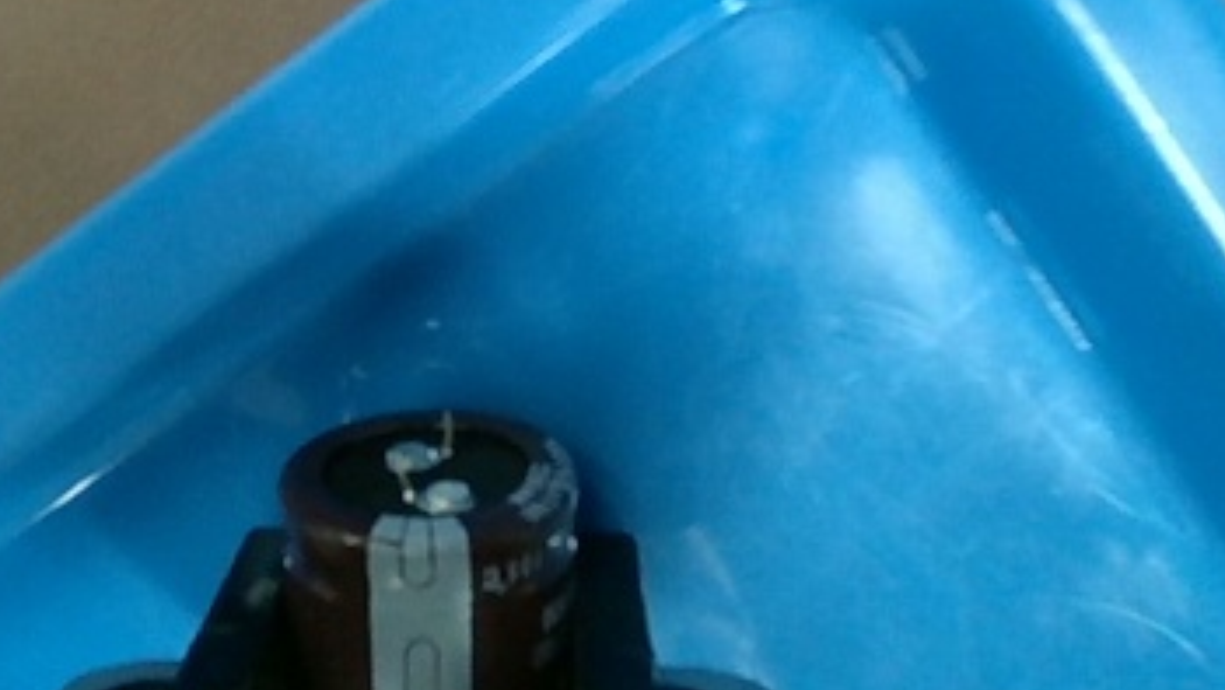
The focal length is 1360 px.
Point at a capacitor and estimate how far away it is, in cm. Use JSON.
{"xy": [428, 565], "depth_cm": 12.4}
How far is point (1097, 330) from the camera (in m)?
0.149
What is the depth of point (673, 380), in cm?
15.4
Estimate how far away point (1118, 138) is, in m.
0.122
